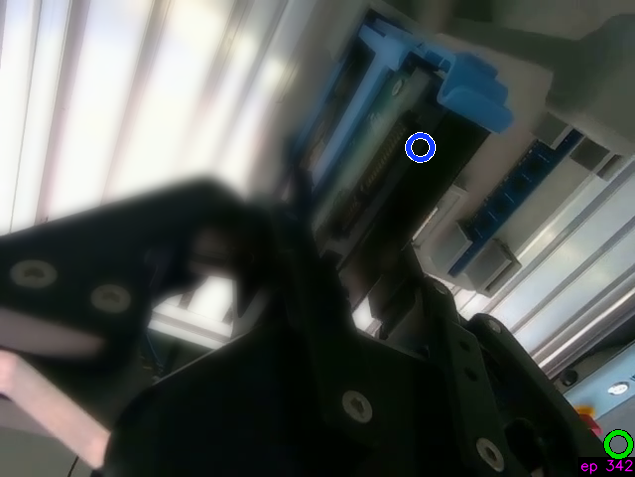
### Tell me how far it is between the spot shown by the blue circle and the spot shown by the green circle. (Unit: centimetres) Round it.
49 cm

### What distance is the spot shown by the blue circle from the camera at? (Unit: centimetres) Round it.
10 cm

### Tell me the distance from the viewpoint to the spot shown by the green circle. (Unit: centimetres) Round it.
41 cm

